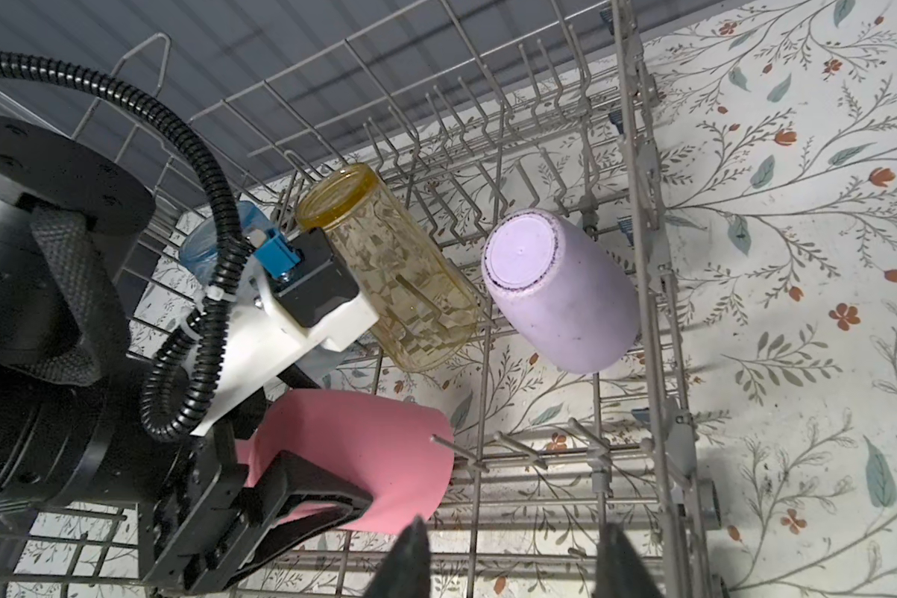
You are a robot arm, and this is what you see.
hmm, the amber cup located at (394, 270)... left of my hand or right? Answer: My answer: left.
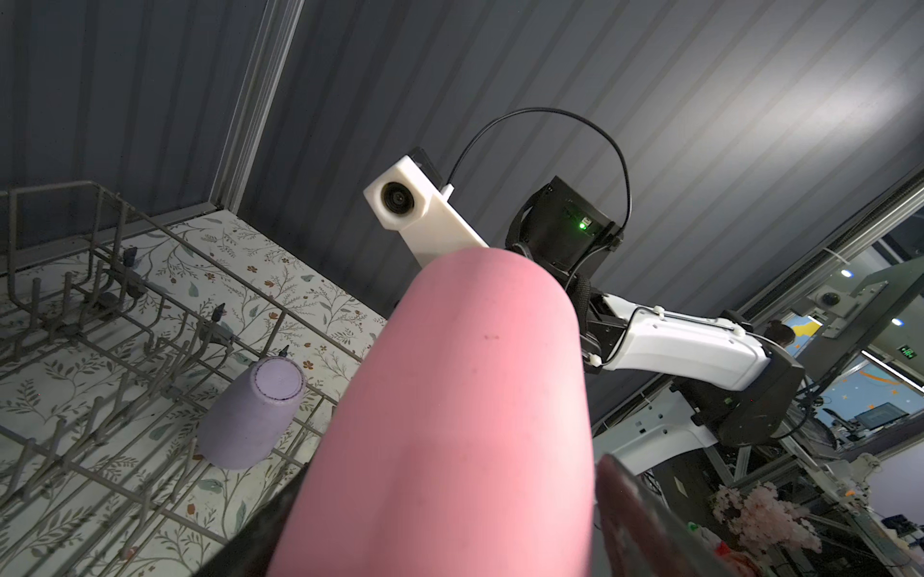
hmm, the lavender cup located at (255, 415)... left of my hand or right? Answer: My answer: left.
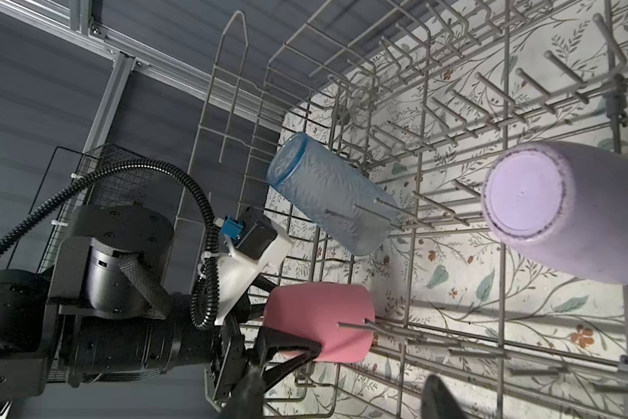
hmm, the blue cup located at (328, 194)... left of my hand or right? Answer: My answer: left.
